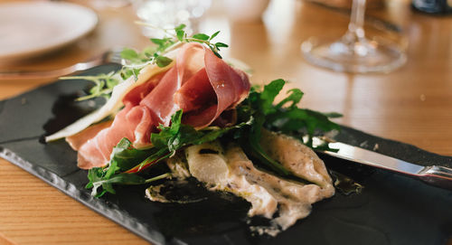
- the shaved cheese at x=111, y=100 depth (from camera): 43.5 centimeters
